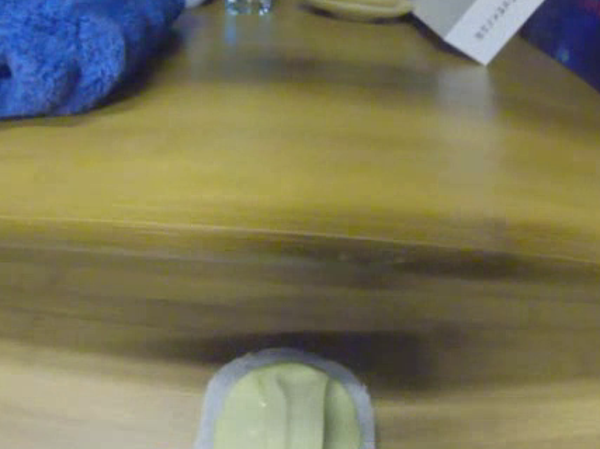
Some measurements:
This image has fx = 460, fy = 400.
Is the point at column 540, row 403 farther from the camera than the point at column 409, row 159, or is it the other way around? Answer: point at column 540, row 403
Which is nearer to us in this shot, the point at column 576, row 75 or the point at column 120, row 51? Answer: point at column 120, row 51
What's the camera's distance to the point at column 430, row 160 in inches? No need to be exact. Just the number. Answer: 6
